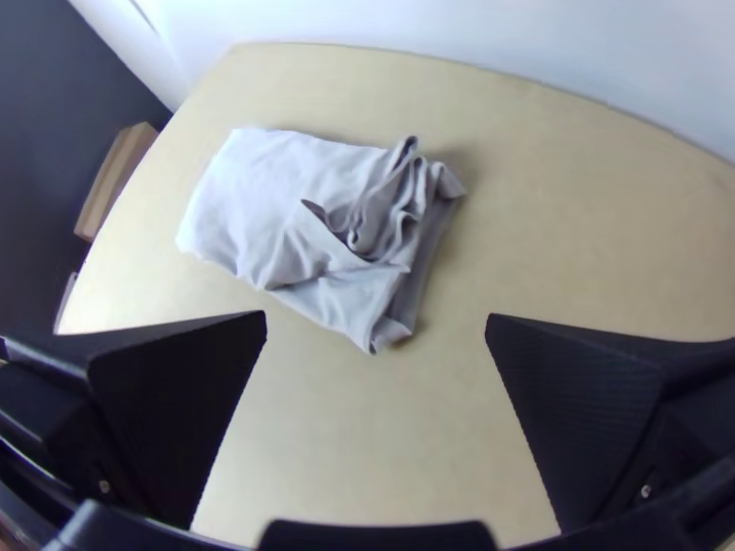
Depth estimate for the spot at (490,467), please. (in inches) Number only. 10.4
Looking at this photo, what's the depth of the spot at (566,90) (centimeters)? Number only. 36.6
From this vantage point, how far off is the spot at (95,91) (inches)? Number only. 39.4
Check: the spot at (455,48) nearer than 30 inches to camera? yep
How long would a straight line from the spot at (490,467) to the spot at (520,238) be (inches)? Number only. 8.6
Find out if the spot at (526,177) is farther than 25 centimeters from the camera yep
